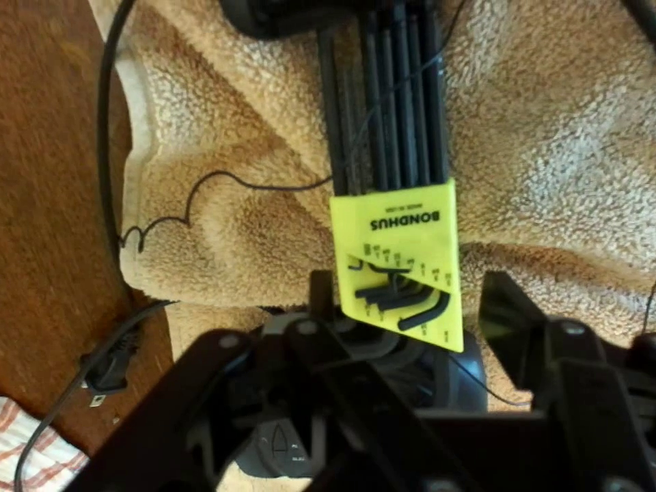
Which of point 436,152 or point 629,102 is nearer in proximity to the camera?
point 436,152

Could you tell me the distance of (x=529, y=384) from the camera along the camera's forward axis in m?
0.136

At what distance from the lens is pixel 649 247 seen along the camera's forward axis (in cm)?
23.9

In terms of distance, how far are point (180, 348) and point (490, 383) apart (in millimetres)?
171

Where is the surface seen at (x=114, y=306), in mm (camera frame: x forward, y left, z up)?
(249, 107, -30)

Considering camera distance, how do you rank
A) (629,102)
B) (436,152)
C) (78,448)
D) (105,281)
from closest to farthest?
(436,152), (629,102), (105,281), (78,448)

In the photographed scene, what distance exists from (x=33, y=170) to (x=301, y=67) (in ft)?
0.403

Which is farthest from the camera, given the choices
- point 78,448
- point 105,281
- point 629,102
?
point 78,448

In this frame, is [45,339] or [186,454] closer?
[186,454]

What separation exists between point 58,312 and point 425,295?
18.4 centimetres

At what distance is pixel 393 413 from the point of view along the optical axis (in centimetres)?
8.7

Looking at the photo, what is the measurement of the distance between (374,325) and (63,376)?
187 mm

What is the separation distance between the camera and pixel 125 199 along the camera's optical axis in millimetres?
204

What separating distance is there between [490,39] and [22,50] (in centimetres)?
17.2

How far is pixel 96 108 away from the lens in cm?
19.5

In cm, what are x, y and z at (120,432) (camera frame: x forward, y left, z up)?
(8.7, 3.7, -3.3)

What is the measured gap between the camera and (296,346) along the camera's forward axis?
0.116 meters

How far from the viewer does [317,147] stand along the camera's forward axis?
18.4 cm

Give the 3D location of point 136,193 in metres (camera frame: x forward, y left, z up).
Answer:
(0.201, 0.078, 0.021)

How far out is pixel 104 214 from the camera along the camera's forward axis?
0.714 feet

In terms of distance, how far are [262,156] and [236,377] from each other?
0.107 meters

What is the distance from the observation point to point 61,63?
7.31 inches
